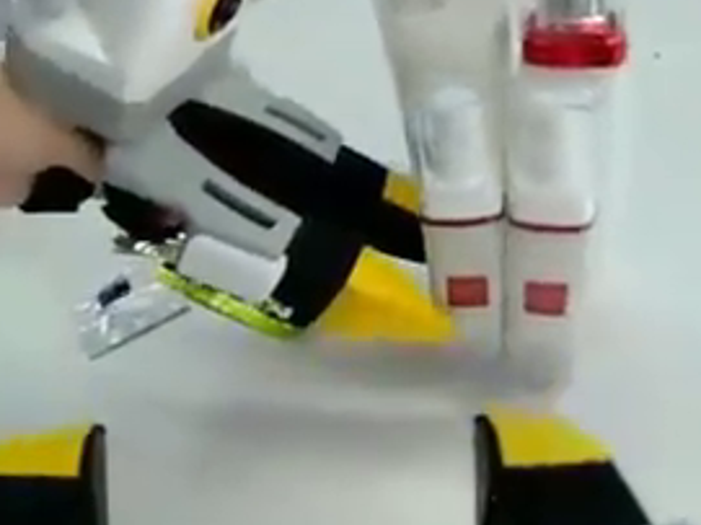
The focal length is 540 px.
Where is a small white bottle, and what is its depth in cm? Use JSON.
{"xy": [453, 133], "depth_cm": 15.5}
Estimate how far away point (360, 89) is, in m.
0.50
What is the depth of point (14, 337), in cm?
29.8
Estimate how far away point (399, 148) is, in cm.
38.2
